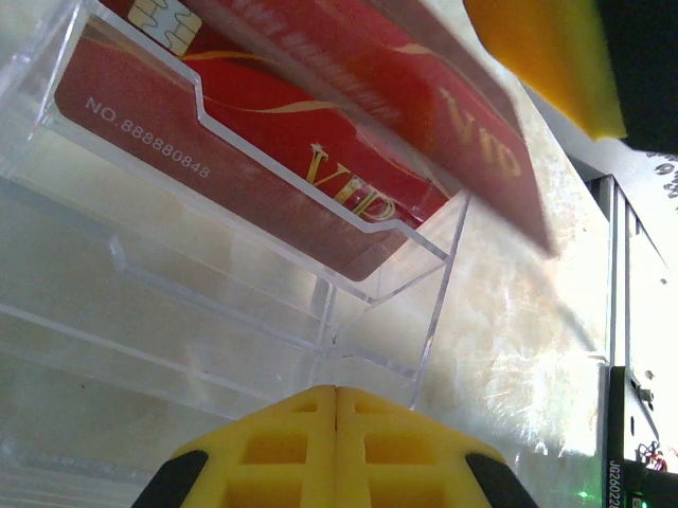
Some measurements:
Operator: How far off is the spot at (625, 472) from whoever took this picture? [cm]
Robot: 27.9 cm
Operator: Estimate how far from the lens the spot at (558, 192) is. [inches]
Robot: 13.2 in
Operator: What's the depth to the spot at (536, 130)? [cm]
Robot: 33.7 cm
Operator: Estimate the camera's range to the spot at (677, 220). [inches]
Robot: 17.8 in
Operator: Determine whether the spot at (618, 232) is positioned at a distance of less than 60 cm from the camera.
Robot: yes
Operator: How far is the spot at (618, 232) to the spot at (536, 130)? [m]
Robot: 0.167 m
